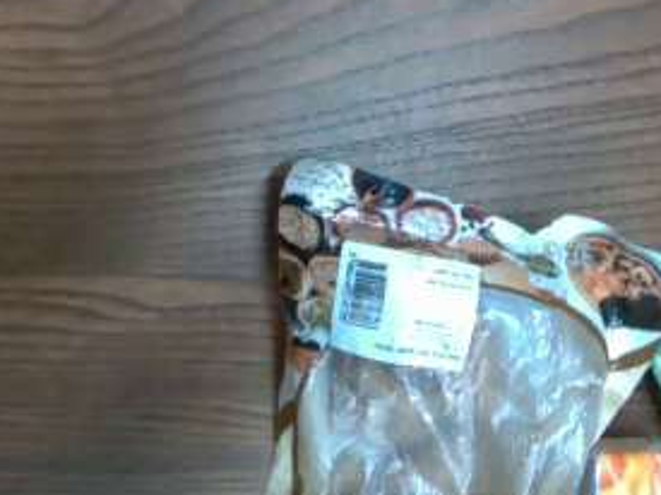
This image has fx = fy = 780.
1. How much jaw opening does the white barcode label at column 407, row 294 require, in cm? Just the number.
5
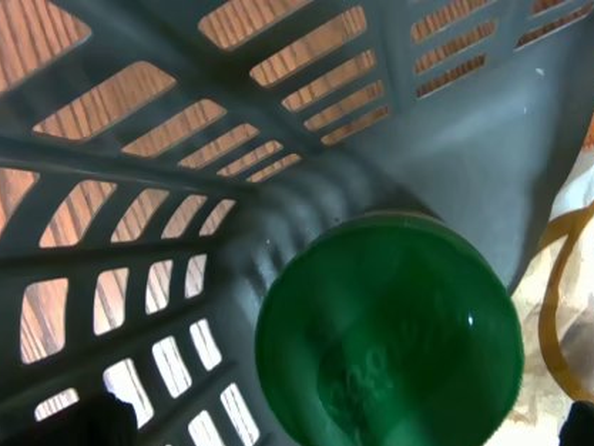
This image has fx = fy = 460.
2. How much jaw opening does the green-topped container at column 391, row 335 require, in cm? Just the number.
6
